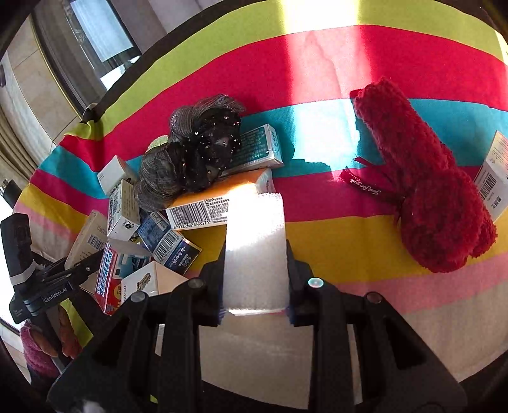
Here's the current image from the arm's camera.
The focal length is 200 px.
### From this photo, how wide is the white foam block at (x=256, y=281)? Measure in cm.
Probably around 3.0 centimetres.

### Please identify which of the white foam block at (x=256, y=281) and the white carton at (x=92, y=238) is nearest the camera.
The white foam block is nearer.

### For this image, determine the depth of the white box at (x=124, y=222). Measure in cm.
The depth is 17.3 centimetres.

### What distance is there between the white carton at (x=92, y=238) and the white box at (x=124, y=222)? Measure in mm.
approx 82 millimetres

